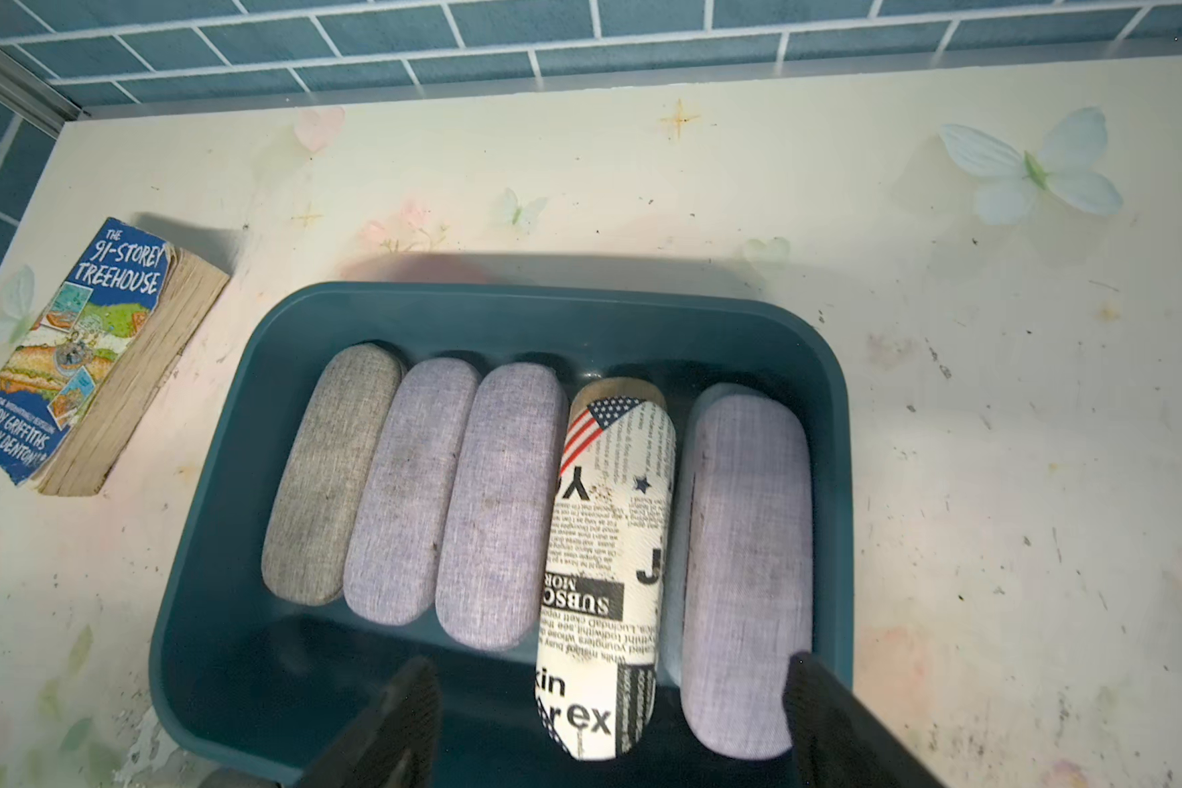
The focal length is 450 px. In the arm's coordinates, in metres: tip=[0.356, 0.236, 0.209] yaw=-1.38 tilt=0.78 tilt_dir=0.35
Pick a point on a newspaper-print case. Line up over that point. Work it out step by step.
Newspaper-print case: pixel (607, 557)
Going straight down, the gripper lands at: (639, 614)
Gap right in the picture ≈ -0.015 m
Gap up in the picture ≈ 0.024 m
Picture right, in the arm's axes = (cos(yaw), sin(yaw)) = (cos(-1.38), sin(-1.38)) = (0.190, -0.982)
Picture up, in the arm's axes = (-sin(yaw), cos(yaw)) = (0.982, 0.190)
Move = gap right × picture right + gap up × picture up = -0.015 × (0.190, -0.982) + 0.024 × (0.982, 0.190) = (0.021, 0.019) m
New position = tip + move = (0.356, 0.236) + (0.021, 0.019) = (0.377, 0.255) m
Distance to move = √(0.021² + 0.019²) = 0.028 m
Lined up already (within 0.02 m)? 0.028 ≥ 0.02, so no
